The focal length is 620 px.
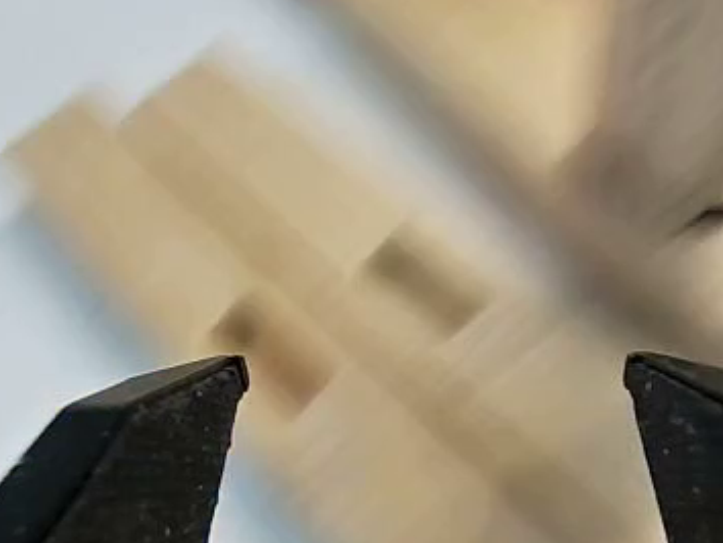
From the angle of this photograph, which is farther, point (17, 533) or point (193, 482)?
point (193, 482)

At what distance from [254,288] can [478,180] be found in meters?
0.08

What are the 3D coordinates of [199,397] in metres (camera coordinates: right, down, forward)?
(-0.023, 0.018, 0.087)

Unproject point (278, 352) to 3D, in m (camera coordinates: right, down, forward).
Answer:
(-0.020, 0.020, 0.154)

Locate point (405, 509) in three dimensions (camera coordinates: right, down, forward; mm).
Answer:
(9, 50, 125)

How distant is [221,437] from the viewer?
9.4 cm

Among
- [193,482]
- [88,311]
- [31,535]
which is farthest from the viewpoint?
[88,311]

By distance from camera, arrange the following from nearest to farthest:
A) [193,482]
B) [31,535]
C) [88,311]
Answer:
[31,535], [193,482], [88,311]

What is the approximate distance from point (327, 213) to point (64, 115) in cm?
10.0

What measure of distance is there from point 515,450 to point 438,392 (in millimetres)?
22

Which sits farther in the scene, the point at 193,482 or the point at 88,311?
the point at 88,311

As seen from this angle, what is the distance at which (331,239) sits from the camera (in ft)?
0.57

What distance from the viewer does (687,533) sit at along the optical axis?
0.239ft

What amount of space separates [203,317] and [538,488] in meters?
0.09

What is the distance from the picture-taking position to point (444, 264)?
160 millimetres

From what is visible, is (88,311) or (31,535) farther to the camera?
(88,311)

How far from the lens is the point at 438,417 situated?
0.14m

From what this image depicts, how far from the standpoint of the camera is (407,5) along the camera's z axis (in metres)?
0.22

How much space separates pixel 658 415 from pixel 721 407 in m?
0.02

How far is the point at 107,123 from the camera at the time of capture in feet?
0.70

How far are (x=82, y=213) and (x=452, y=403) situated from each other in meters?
0.12

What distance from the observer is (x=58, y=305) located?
0.610ft

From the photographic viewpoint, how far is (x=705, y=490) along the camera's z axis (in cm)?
6.9
